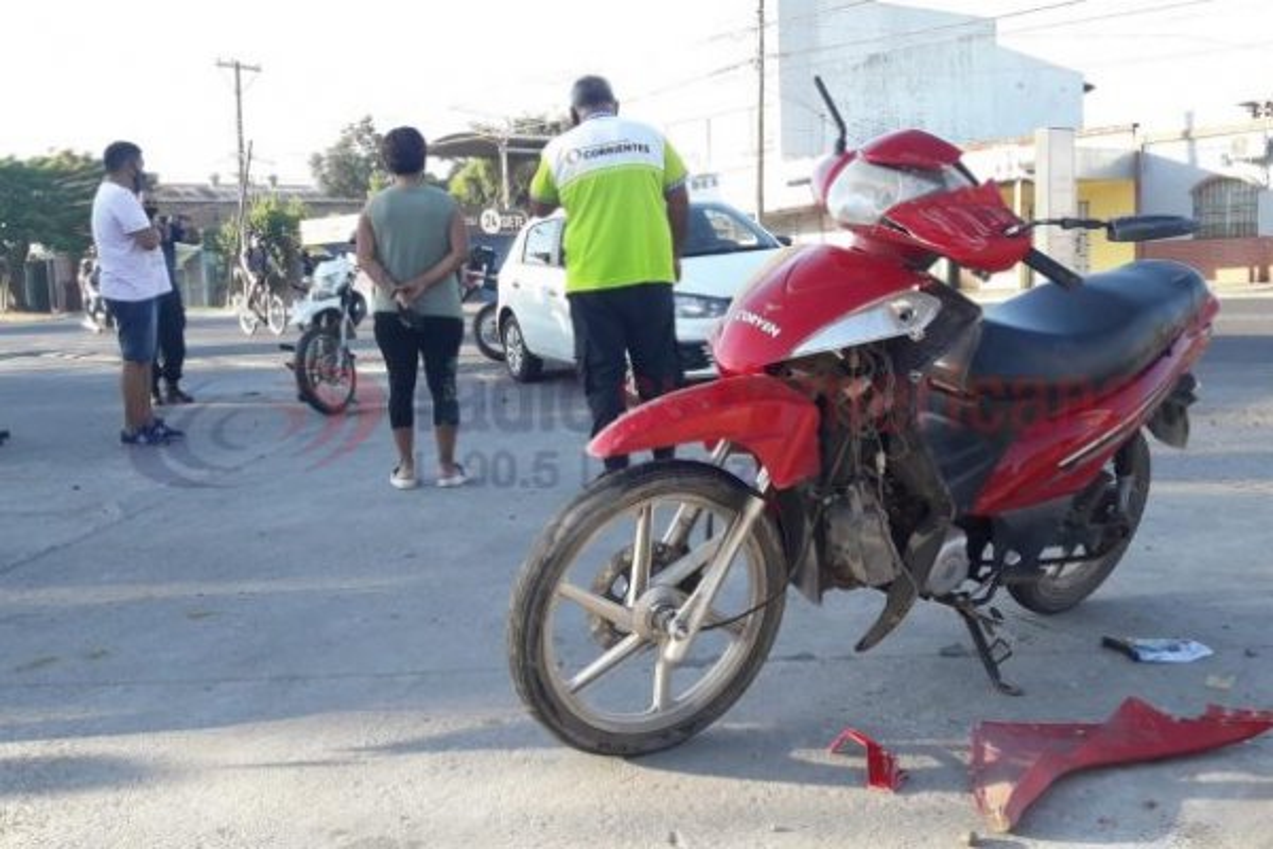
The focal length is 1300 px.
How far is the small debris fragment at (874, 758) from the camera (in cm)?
321.7
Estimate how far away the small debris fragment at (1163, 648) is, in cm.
400.4
